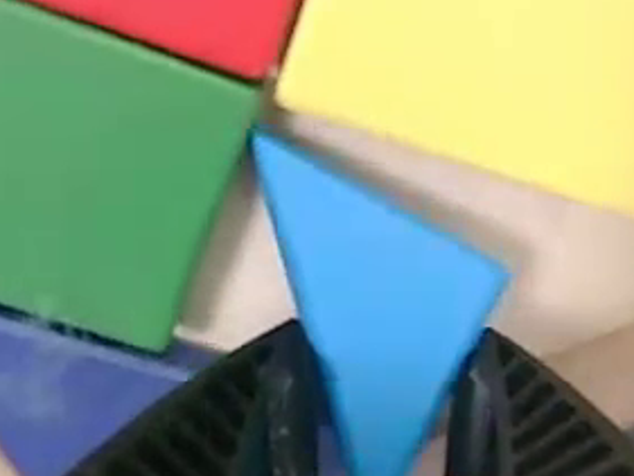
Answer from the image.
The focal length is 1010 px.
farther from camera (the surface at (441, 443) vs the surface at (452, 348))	the surface at (441, 443)
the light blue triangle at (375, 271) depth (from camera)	4.7 inches
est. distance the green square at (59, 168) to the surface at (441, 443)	2.5 inches
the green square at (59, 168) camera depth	4.7 inches
